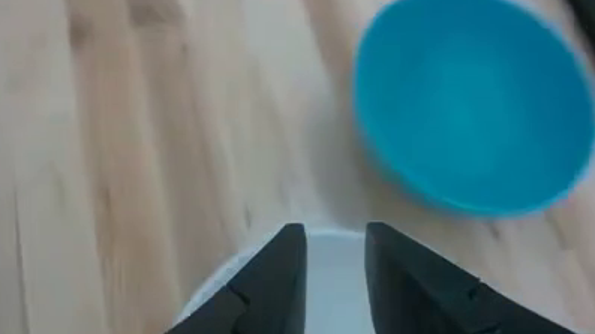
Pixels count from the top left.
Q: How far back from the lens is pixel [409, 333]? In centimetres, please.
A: Roughly 8.5 centimetres.
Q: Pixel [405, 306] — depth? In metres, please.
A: Roughly 0.086 metres.
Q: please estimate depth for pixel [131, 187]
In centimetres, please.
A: Roughly 31.1 centimetres.
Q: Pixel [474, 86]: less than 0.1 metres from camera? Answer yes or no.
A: No.
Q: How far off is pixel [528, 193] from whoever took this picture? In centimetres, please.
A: Roughly 28.0 centimetres.
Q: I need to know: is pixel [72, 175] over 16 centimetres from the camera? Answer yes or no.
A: Yes.
